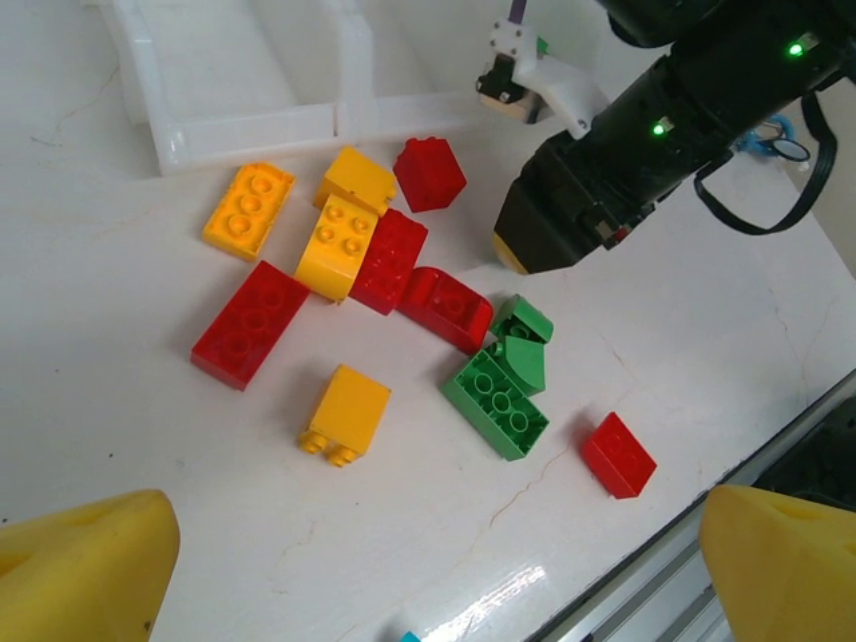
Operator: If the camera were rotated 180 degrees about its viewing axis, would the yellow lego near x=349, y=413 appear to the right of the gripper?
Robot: yes
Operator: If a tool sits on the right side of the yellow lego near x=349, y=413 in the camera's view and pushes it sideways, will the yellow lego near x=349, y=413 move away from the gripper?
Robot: yes
